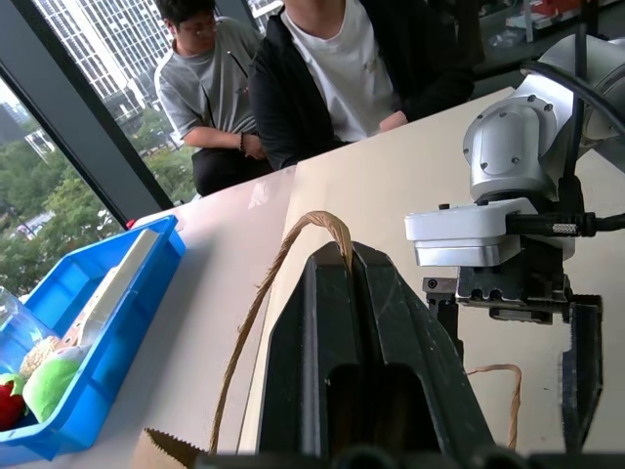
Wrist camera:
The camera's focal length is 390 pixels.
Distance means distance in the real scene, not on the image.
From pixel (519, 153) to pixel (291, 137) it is 28 inches.
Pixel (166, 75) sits 45 inches from the camera.
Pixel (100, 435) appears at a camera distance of 15 inches.
